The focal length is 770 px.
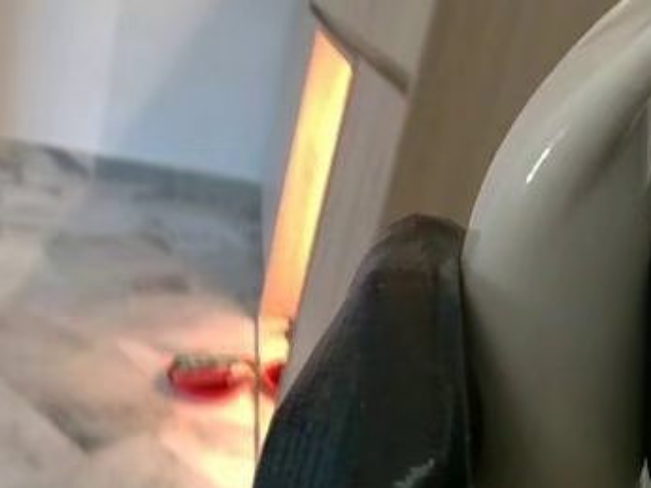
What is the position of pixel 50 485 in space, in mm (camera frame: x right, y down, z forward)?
(-387, 343, 1157)

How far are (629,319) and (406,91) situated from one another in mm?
637

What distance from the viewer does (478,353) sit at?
0.075m

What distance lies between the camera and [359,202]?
82.1 centimetres

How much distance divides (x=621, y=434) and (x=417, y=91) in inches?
24.15

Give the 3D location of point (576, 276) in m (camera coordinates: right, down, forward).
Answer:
(0.024, 0.003, 0.070)

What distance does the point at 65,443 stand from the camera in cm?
124.6

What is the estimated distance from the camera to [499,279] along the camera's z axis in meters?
0.072

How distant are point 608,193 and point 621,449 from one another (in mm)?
26

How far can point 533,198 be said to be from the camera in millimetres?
69

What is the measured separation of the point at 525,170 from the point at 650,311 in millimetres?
18

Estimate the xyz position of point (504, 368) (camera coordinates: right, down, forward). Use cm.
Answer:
(1.8, 1.2, 7.4)

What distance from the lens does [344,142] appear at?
999 millimetres

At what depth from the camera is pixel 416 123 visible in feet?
2.217

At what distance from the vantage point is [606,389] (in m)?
0.072

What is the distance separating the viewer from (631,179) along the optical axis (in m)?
0.069
